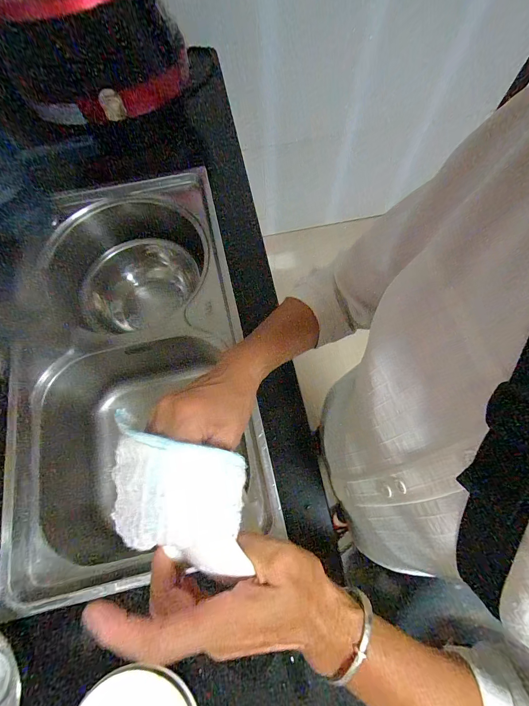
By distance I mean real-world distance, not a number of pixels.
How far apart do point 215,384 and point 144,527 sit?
4.06 inches

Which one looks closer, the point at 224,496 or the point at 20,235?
the point at 224,496

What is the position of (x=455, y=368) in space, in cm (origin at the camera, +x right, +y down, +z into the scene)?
(12.8, 1.1, 19.9)

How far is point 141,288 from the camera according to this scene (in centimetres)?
75.8

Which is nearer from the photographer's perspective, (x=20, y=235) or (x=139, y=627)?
(x=139, y=627)

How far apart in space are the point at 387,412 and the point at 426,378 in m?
0.044

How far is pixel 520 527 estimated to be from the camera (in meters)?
0.165

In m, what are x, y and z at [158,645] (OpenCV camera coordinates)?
(-0.053, 0.148, 0.149)

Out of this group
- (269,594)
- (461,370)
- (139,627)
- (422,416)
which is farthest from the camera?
(422,416)

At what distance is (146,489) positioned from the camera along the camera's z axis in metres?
0.185

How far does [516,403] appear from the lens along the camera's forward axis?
0.161m

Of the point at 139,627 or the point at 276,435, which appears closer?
the point at 139,627

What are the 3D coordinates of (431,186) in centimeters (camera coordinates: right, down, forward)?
(12.9, -12.8, 23.4)

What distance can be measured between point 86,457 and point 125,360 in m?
0.213

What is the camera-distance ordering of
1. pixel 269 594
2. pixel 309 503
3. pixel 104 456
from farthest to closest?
pixel 104 456 > pixel 309 503 > pixel 269 594

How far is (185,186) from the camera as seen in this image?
657 mm

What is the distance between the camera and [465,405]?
0.193m

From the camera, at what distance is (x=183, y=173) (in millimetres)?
652

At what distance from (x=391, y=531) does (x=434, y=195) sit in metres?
0.286

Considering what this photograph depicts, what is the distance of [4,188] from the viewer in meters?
0.597

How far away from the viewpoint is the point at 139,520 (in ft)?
0.629

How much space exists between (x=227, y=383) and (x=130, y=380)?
0.478 metres

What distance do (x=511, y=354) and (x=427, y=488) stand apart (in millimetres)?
112
